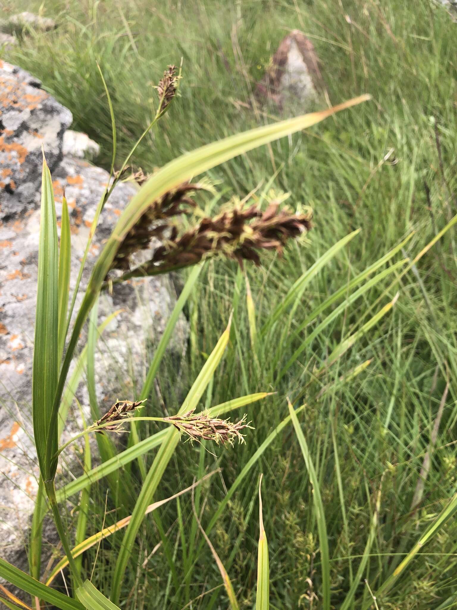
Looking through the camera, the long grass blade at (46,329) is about 40.8cm away.
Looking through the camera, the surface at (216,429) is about 39.2cm away.
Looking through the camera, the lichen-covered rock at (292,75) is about 187.9cm away.
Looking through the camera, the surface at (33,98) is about 105.5cm away.
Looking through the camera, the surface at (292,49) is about 190.8cm away.
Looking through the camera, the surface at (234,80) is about 169.5cm away.
